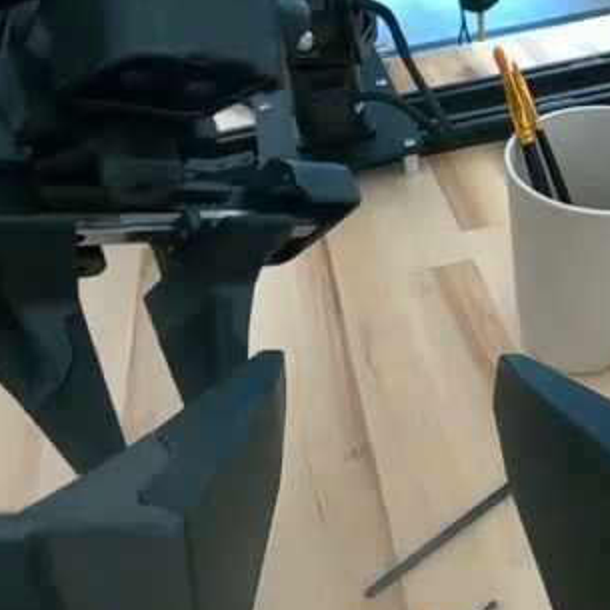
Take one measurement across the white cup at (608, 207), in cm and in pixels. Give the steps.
Real size: about 13.4 cm
Edge pixels: (608, 107), (608, 367)
Size in pixels = 367 - 107 = 260 px
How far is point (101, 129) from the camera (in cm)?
17.2
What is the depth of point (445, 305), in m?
0.404
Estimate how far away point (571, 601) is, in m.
0.080
